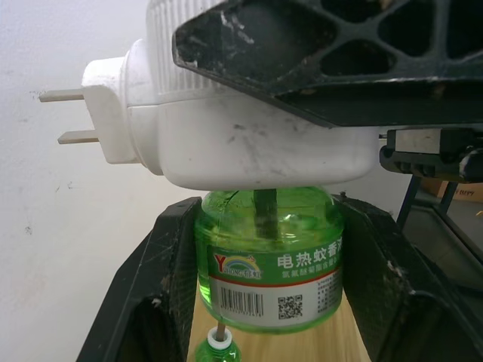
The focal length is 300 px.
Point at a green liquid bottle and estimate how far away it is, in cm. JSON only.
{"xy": [269, 244], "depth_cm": 7.0}
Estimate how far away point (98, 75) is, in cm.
7.2
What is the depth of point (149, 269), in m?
0.062
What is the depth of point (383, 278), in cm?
6.2
